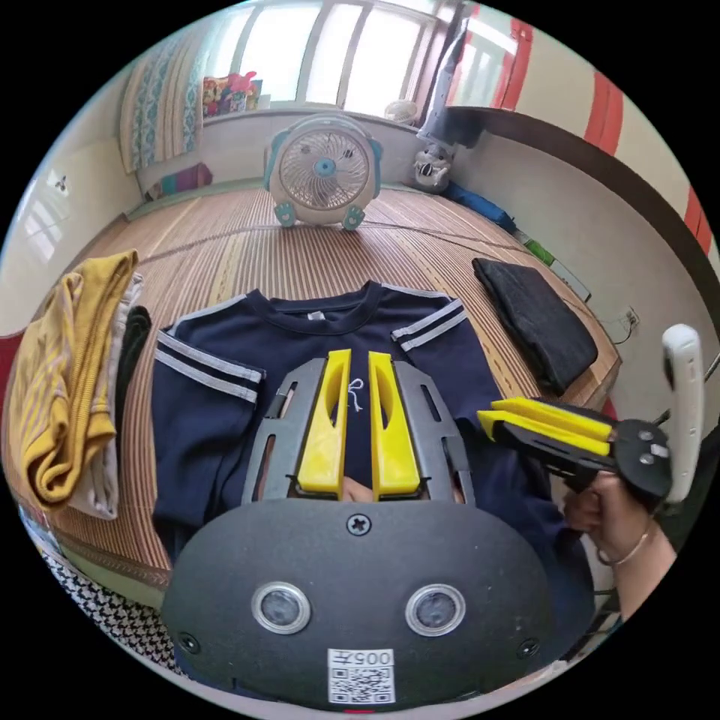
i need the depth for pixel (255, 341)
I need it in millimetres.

272

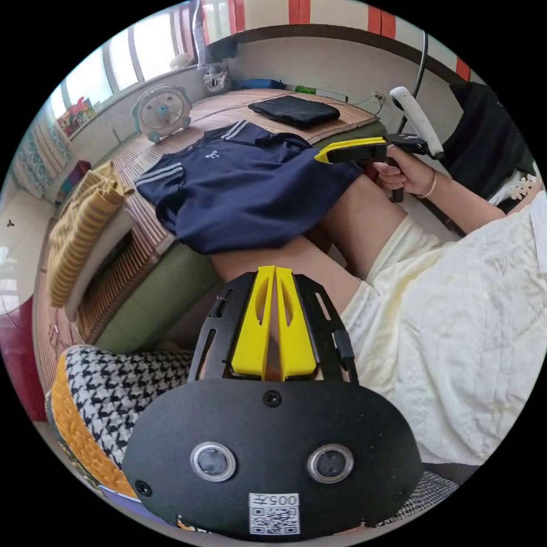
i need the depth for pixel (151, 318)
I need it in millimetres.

299

